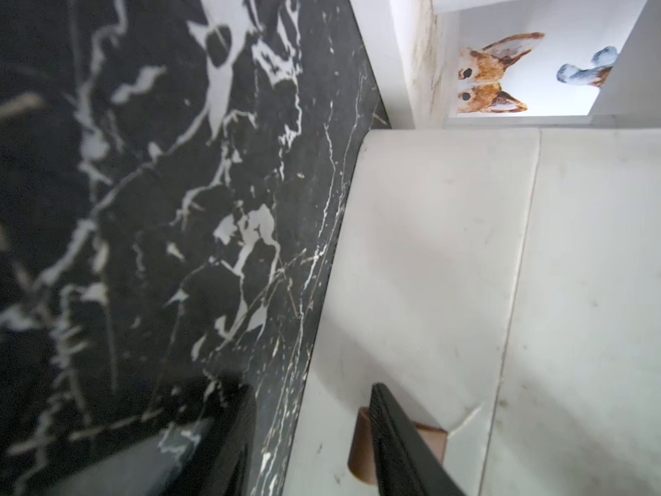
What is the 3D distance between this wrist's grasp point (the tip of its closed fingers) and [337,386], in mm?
38

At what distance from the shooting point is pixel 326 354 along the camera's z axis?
0.136m

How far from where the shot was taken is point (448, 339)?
115 mm

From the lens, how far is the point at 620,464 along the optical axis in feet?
0.293

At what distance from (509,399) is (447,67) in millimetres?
253

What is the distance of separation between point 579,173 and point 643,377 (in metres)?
0.064

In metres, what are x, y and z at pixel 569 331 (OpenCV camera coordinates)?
(0.080, 0.026, 0.099)

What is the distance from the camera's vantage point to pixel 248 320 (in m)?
0.090

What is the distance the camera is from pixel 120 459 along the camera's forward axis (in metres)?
0.059

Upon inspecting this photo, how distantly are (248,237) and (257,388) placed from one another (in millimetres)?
54

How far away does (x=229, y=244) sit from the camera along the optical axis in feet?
0.252

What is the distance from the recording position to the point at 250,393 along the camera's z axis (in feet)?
0.290

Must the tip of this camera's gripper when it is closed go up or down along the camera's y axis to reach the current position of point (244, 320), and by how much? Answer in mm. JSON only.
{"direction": "up", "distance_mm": 27}

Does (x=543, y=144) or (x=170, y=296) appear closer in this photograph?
(x=170, y=296)

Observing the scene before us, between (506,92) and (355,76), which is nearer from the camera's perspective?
(355,76)

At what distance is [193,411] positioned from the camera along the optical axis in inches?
2.97

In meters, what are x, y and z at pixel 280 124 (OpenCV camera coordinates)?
(-0.016, -0.037, 0.087)

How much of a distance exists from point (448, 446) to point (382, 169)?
11.3cm

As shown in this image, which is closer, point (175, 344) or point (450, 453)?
point (175, 344)

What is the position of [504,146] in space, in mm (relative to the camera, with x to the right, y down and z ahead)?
(71, -39, 118)

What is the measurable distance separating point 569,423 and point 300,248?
105 millimetres

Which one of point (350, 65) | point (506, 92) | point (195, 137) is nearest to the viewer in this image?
point (195, 137)

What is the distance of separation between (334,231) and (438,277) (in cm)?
5.1

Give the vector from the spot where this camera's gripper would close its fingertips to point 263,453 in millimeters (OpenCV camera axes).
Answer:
(-22, 30, 18)

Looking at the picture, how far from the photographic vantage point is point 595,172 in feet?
0.339

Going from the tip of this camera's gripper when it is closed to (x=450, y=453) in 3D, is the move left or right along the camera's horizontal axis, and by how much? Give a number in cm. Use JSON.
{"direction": "right", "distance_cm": 5.0}

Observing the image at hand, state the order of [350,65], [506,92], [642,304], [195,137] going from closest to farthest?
1. [195,137]
2. [642,304]
3. [350,65]
4. [506,92]
